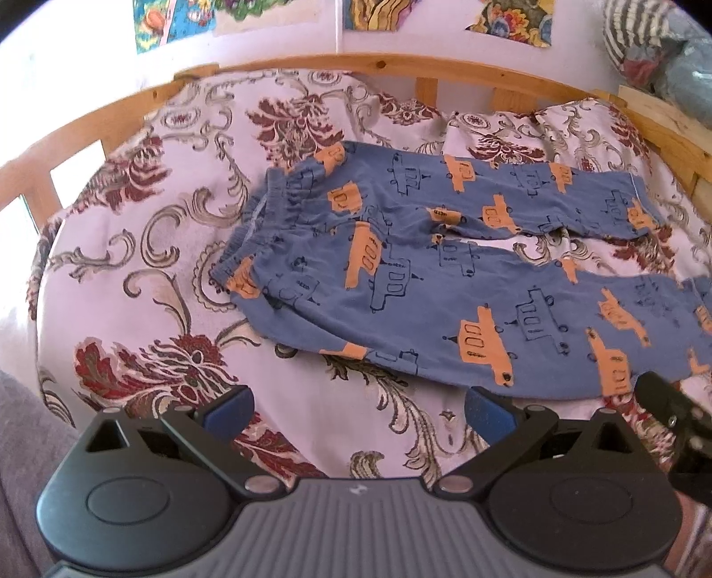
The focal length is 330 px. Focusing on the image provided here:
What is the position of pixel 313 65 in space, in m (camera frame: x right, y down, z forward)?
(-0.101, -0.543, 0.594)

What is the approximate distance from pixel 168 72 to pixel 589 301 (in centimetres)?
103.1

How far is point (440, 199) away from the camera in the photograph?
433 mm

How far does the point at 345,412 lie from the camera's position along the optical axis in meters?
0.23

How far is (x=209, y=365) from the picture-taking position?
0.758ft

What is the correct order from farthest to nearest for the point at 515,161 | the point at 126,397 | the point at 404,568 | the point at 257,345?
the point at 515,161 → the point at 257,345 → the point at 126,397 → the point at 404,568

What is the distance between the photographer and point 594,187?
43.7 centimetres

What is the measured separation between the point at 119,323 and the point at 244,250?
154 mm

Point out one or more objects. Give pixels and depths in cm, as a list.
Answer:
- white cover (146, 248): 26.0 cm

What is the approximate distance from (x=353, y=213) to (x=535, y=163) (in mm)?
354

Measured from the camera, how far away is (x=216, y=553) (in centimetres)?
3.8

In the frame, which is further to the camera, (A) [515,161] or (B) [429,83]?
(B) [429,83]

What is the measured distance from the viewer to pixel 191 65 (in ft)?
1.99

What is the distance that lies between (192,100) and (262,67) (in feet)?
0.81

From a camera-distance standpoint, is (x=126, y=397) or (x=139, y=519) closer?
(x=139, y=519)

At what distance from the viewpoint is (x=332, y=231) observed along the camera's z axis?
36.4 cm

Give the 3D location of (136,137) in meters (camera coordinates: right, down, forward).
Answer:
(-0.337, -0.258, 0.370)

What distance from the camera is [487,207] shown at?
430mm
